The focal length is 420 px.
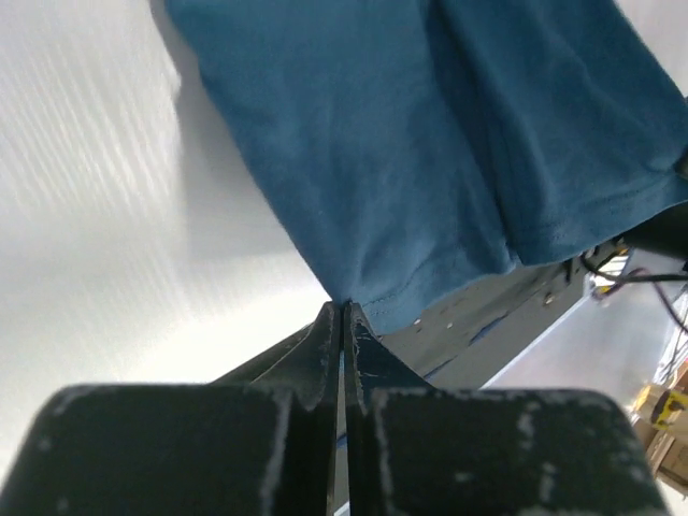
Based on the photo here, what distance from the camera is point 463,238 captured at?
0.237 meters

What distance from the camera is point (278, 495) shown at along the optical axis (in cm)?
3.5

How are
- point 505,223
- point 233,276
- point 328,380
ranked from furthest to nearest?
point 505,223
point 233,276
point 328,380

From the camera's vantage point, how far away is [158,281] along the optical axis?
6.76 inches

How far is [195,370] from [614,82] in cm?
26.4

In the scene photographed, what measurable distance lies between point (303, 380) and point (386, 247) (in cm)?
13.5

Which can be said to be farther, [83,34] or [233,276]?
[233,276]

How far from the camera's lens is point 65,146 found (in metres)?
0.138

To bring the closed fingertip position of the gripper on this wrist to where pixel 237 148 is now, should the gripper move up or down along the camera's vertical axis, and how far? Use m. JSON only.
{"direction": "up", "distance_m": 0.063}

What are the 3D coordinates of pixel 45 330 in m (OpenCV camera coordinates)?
(-0.111, 0.027, 0.153)

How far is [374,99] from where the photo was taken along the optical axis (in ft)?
0.630

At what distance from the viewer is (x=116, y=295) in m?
0.164

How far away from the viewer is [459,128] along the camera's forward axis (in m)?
0.222

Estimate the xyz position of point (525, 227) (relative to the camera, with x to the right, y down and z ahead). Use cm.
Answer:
(10.1, -1.7, 23.3)

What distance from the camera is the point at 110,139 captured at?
0.475 ft

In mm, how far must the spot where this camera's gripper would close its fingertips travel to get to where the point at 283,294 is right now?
70

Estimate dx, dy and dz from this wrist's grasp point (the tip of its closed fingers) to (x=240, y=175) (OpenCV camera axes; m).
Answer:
(-0.043, -0.053, 0.029)

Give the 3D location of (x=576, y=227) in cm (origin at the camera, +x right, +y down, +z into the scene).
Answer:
(13.3, -1.8, 23.7)

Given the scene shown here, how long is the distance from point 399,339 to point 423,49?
170 millimetres

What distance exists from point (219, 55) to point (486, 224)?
0.161 m

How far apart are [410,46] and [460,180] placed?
7.4 cm

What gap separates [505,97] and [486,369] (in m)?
0.233

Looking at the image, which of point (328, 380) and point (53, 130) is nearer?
point (328, 380)

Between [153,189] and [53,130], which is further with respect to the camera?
[153,189]

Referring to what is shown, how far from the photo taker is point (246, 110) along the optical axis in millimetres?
160

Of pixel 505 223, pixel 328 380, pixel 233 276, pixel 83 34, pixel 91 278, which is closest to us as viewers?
pixel 328 380

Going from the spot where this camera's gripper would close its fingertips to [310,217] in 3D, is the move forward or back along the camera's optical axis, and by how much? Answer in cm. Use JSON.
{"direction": "forward", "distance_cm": 3.3}
